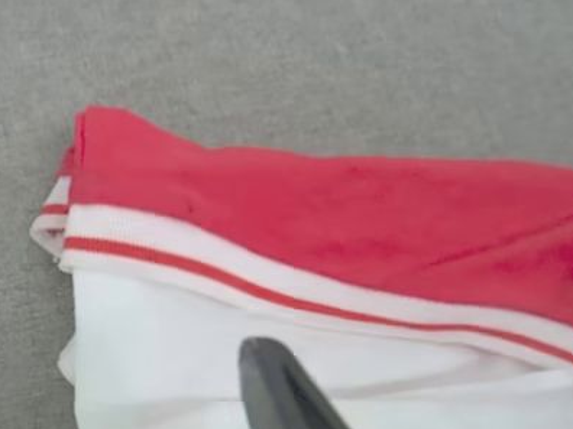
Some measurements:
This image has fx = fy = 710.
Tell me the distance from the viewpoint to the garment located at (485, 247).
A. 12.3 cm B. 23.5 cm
B.
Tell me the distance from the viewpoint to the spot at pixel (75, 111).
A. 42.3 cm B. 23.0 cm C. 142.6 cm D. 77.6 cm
B.
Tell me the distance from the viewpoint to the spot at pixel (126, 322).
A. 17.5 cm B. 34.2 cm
A.
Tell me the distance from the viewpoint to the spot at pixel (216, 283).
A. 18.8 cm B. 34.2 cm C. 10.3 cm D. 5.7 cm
A.
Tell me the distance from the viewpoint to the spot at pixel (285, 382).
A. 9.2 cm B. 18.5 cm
A.
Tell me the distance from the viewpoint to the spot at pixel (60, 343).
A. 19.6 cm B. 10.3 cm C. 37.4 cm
A.
